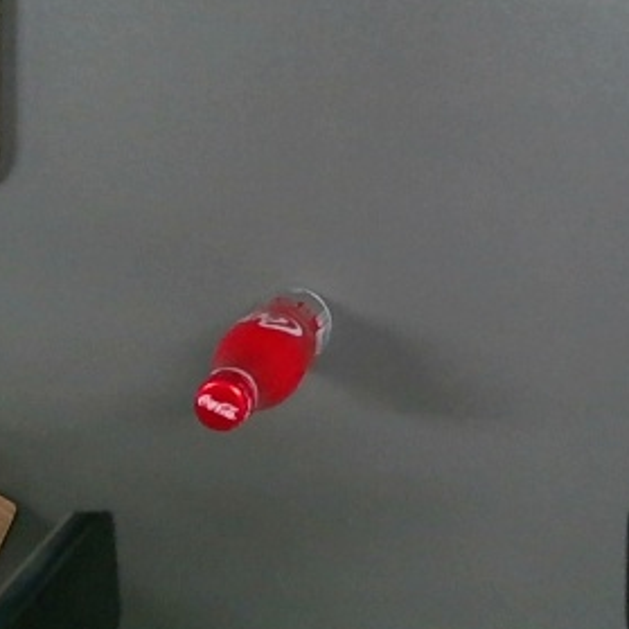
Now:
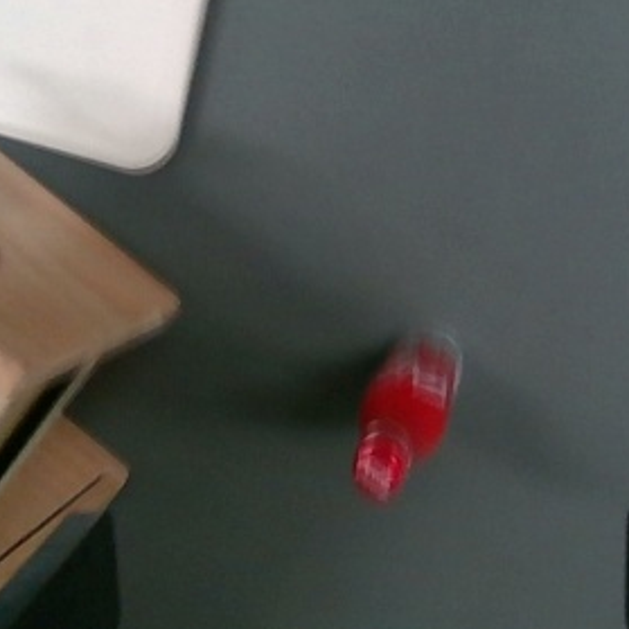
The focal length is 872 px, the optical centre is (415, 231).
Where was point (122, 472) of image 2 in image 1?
[9, 507]
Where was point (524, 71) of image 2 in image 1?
[325, 10]
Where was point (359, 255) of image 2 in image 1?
[204, 227]
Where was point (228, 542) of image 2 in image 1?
[134, 553]
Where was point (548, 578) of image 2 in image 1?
[463, 515]
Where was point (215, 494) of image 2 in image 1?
[110, 506]
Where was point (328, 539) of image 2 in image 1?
[234, 527]
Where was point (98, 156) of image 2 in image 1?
out of view
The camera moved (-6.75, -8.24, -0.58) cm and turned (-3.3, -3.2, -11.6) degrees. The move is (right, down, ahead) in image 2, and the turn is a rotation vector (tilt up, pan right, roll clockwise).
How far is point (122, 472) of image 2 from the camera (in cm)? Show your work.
Match in image 1: (9, 507)
Lens distortion: small
Without the rotation = (9, 507) rotated by (3.3, 3.2, 11.6) degrees = (32, 368)
Disparity in y = 368 - 472 = -104 px
Pixels from centre = 368 - 231 = 137 px
Depth = (focal length * move down - pixels from centre * move ahead) / disparity = (872 * (-8.24) - 137 * (-0.58)) / (-104) = (-7185.28 - (-79.46)) / (-104) = -7105.82 / (-104) = 68.3 cm
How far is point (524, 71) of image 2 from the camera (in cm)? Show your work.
Match in image 1: (325, 10)
Lens distortion: small
Without the rotation = (325, 10) rotated by (3.3, 3.2, 11.6) degrees = (425, -52)
Disparity in y = -52 - 71 = -123 px
Pixels from centre = -52 - 231 = -283 px
Depth = (focal length * move down - pixels from centre * move ahead) / disparity = (872 * (-8.24) - (-283) * (-0.58)) / (-123) = (-7185.28 - 164.14) / (-123) = -7349.42 / (-123) = 59.8 cm
